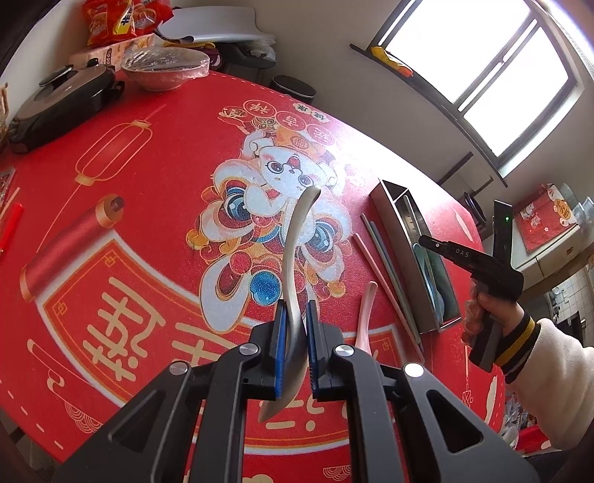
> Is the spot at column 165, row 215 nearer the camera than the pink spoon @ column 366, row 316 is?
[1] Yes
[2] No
1
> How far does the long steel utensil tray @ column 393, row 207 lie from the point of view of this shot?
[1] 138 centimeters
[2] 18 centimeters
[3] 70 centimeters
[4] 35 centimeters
4
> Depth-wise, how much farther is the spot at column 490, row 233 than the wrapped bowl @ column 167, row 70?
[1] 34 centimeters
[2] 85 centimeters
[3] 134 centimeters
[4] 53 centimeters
3
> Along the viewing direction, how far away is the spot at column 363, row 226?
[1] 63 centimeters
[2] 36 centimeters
2
